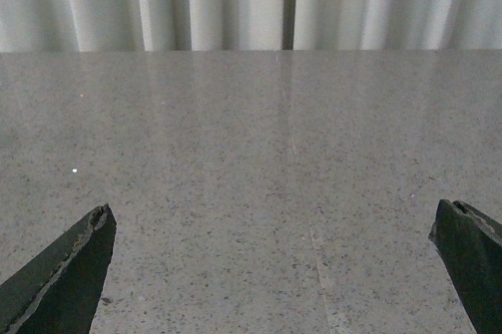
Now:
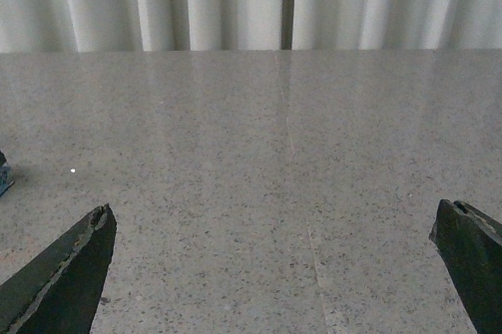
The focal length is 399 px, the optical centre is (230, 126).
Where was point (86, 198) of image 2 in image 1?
[87, 198]
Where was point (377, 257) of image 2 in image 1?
[380, 258]
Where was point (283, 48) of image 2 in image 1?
[285, 48]
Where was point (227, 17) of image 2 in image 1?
[228, 17]
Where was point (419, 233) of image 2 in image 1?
[422, 234]
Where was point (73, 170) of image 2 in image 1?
[75, 170]
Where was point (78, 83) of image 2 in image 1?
[79, 82]
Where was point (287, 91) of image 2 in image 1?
[289, 91]
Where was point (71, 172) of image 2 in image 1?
[73, 172]
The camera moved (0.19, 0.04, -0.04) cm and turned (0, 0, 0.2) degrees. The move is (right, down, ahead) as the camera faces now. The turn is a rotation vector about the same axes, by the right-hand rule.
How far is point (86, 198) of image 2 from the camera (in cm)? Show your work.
In image 1: (87, 198)
Lens distortion: small
Corrected for the turn = (87, 198) rotated by (0, 0, -0.2) degrees = (87, 198)
Shift in x = 87 - 86 = 1 px, too small to triangulate
Estimated depth ~ 35.5 cm
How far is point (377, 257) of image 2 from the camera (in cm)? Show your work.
In image 1: (380, 258)
Lens distortion: small
Corrected for the turn = (380, 258) rotated by (0, 0, -0.2) degrees = (380, 257)
Shift in x = 380 - 377 = 3 px, too small to triangulate
Estimated depth ~ 29.6 cm
